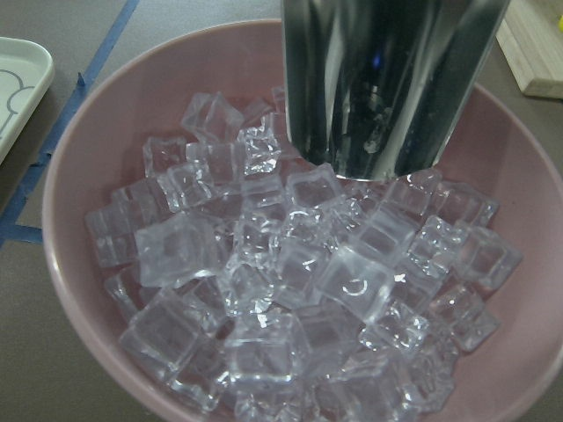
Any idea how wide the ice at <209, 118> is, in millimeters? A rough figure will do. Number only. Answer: 29
